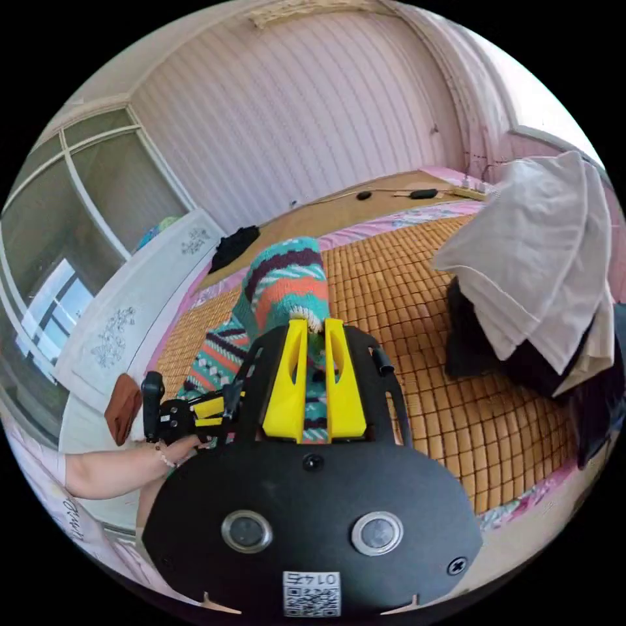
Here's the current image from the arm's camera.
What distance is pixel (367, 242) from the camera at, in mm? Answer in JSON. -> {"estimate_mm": 705}
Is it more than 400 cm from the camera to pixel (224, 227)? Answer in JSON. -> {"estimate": false}
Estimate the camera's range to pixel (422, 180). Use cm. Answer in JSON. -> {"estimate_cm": 97.9}
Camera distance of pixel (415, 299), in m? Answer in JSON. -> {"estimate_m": 0.437}
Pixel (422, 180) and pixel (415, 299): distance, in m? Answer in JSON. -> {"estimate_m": 1.240}
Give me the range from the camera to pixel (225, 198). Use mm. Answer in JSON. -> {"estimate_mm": 1618}
